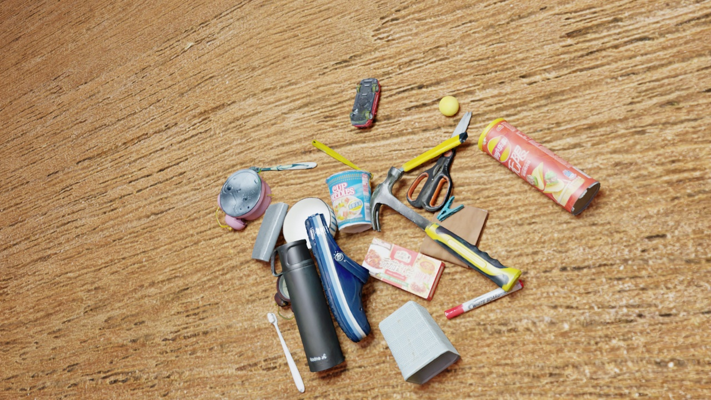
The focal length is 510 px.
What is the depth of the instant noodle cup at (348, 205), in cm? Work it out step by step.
Opposite edges: (349, 170), (348, 233)
Actual size across the view ≈ 12.8 cm
Size in pixels = √((349 - 348)² + (233 - 170)²) = 63 px
Distance = focal length × actual size / size in pixels = 510 × 12.8 / 63 = 103.6 cm
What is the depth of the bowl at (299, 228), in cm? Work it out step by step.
Opposite edges: (283, 223), (336, 223)
Actual size across the view ≈ 11.3 cm
Size in pixels = 336 - 283 = 53 px
Distance = focal length × actual size / size in pixels = 510 × 11.3 / 53 = 108.7 cm
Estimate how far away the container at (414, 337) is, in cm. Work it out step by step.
Opposite edges: (392, 312), (437, 374)
Actual size across the view ≈ 13.3 cm
Size in pixels = √((437 - 392)² + (374 - 312)²) = 77 px
Distance = focal length × actual size / size in pixels = 510 × 13.3 / 77 = 88.1 cm
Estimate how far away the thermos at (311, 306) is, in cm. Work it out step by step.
Opposite edges: (284, 244), (332, 367)
Actual size across the view ≈ 25.4 cm
Size in pixels = √((332 - 284)² + (367 - 244)²) = 132 px
Distance = focal length × actual size / size in pixels = 510 × 25.4 / 132 = 98.1 cm
